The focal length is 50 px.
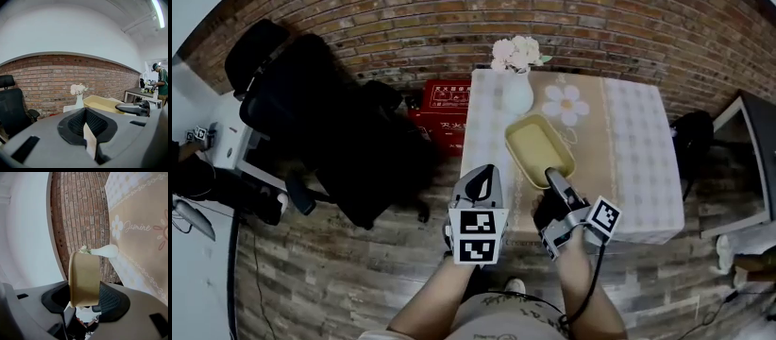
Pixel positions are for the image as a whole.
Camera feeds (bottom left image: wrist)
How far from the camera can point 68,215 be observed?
0.595m

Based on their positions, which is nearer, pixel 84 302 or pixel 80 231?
pixel 84 302

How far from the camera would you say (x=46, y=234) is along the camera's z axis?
58.6 centimetres

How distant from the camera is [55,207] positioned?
55.2 centimetres

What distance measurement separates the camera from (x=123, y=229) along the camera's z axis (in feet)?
0.884

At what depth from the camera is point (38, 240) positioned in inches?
24.63

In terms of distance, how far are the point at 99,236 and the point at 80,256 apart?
651 mm

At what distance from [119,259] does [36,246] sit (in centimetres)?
102.7

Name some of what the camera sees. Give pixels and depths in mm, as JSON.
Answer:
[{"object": "container", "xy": [84, 278], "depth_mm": 94}]

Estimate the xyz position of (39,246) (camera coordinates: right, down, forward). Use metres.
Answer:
(-0.646, -0.140, 0.660)

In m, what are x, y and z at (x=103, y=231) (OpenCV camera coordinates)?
(0.250, -0.311, 0.635)

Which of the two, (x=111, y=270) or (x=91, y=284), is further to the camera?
(x=111, y=270)

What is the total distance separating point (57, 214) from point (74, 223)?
0.940 feet

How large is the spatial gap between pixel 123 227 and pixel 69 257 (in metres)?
0.771

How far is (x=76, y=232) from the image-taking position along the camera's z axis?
26.81 inches

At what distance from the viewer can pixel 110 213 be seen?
15.48 inches

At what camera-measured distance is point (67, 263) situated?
0.894 metres

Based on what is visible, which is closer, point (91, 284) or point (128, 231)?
point (91, 284)
